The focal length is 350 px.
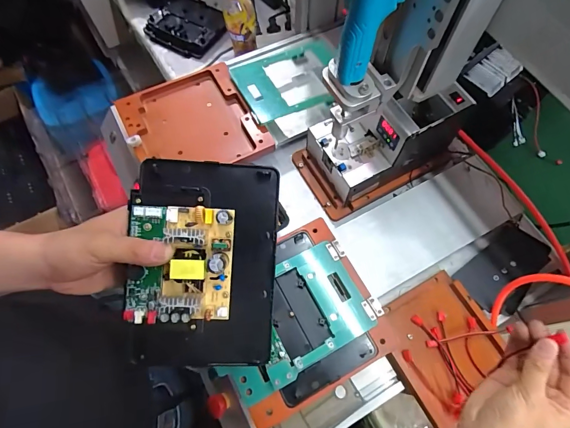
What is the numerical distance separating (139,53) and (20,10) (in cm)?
40.3

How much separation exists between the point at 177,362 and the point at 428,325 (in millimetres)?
346

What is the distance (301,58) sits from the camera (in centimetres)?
64.4

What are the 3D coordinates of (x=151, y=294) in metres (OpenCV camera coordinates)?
(-0.118, 0.072, 0.320)

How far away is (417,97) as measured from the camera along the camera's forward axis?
1.346ft

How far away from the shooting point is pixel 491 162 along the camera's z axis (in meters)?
0.594

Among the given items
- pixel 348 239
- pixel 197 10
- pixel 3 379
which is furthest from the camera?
pixel 197 10

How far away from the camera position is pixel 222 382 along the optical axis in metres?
0.511

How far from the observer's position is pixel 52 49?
1.273 meters

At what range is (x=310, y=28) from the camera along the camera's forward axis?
0.775 m

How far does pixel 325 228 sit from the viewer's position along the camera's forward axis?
1.657 feet

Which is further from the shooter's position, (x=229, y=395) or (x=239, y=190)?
(x=229, y=395)

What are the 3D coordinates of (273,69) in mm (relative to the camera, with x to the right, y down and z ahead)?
(-21, -263, 647)

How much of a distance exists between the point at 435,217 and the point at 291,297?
26.3cm

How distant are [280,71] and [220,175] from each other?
0.391m

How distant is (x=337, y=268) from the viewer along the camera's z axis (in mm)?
479

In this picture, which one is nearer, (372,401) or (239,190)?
(239,190)

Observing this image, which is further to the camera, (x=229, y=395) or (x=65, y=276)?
(x=229, y=395)

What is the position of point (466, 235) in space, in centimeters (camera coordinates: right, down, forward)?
(28.2, 3.4, 53.7)

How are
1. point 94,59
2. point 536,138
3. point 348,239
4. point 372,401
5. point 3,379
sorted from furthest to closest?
1. point 94,59
2. point 536,138
3. point 348,239
4. point 372,401
5. point 3,379

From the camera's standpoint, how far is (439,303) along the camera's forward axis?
50.7cm

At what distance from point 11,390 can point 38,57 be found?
4.483 feet

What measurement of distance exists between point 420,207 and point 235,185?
0.341 meters
